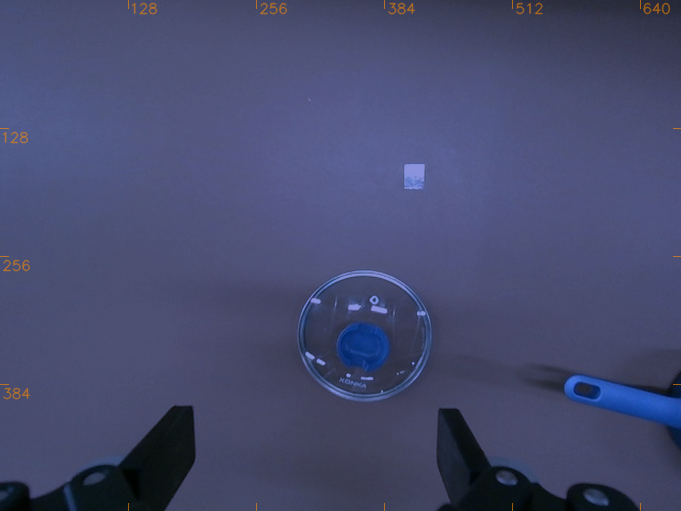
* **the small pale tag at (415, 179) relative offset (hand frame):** Right 4 inches; up 5 inches; forward 14 inches.
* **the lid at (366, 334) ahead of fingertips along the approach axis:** 13 inches.
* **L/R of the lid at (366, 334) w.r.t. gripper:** Right.
